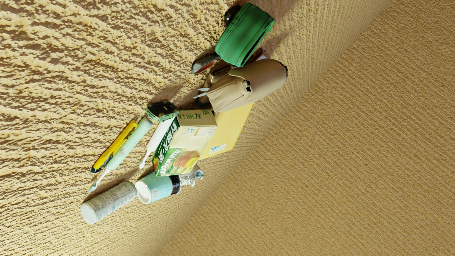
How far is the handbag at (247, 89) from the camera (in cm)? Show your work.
Edge pixels: (205, 95), (287, 68)
Physical span parallel to the image plane ≈ 21.3 cm
Span in the image = √((287 − 205)² + (95 − 68)²) = 86 px
Focal length ≈ 330 px
Distance from the camera = focal length × physical span ÷ span in the image = 330 × 21.3 ÷ 86 = 81.7 cm
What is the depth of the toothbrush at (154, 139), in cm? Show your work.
Edge pixels: (167, 119), (139, 168)
Physical span parallel to the image plane ≈ 14.6 cm
Span in the image = √((167 − 139)² + (168 − 119)²) = 56 px
Distance from the camera = focal length × physical span ÷ span in the image = 330 × 14.6 ÷ 56 = 86.0 cm
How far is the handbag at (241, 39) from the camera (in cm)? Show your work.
Edge pixels: (261, 9), (224, 61)
Physical span parallel to the image plane ≈ 13.9 cm
Span in the image = √((261 − 224)² + (61 − 9)²) = 64 px
Distance from the camera = focal length × physical span ÷ span in the image = 330 × 13.9 ÷ 64 = 71.7 cm
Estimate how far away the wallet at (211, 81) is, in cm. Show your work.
Edge pixels: (228, 64), (201, 107)
Physical span parallel to the image plane ≈ 14.0 cm
Span in the image = √((228 − 201)² + (107 − 64)²) = 51 px
Distance from the camera = focal length × physical span ÷ span in the image = 330 × 14.0 ÷ 51 = 90.6 cm
